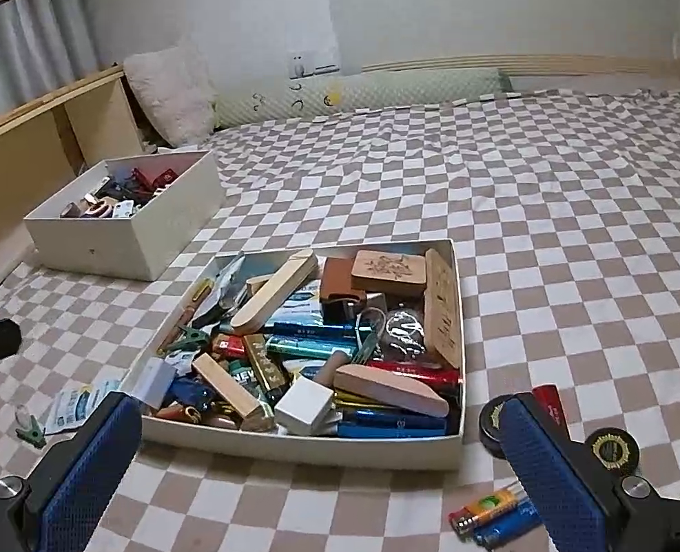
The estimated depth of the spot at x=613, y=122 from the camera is 79.6 cm.
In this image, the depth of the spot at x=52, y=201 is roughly 69.2 cm.
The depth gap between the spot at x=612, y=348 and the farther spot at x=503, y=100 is 67.1 cm.
